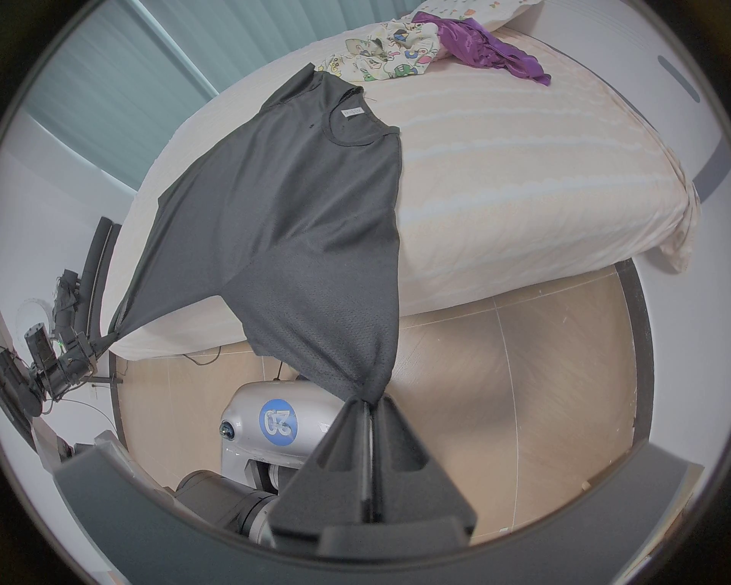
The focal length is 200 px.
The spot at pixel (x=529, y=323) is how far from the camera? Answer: Maybe 18.8 in.
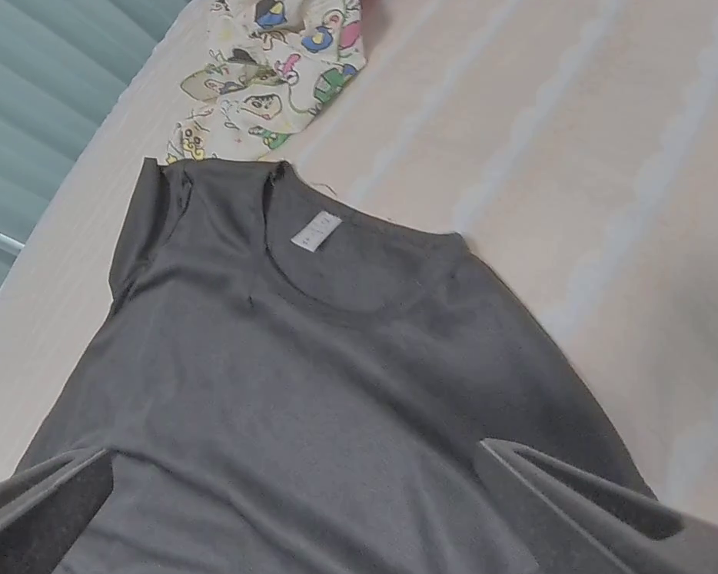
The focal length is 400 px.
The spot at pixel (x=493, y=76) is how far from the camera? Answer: Maybe 9.4 in.
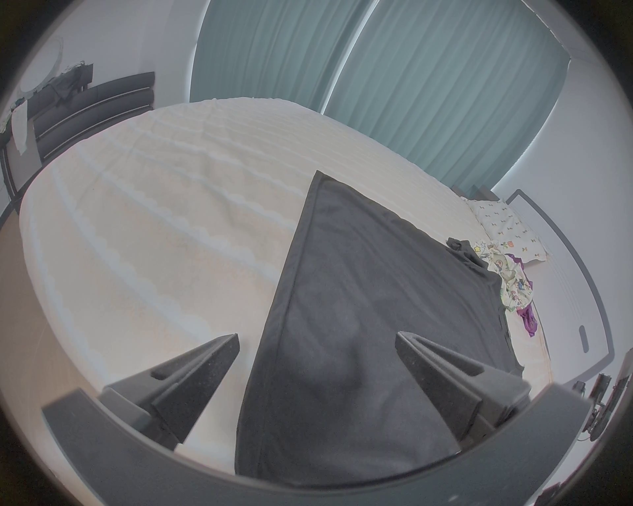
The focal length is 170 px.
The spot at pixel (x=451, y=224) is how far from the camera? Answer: Maybe 20.2 in.
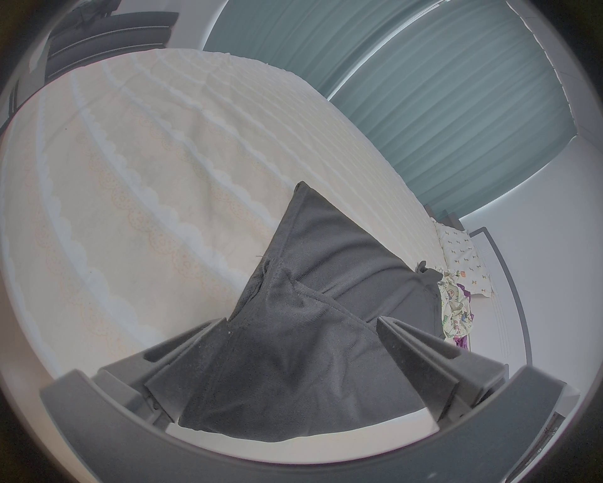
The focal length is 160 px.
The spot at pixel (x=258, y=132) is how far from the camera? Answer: Maybe 9.4 in.
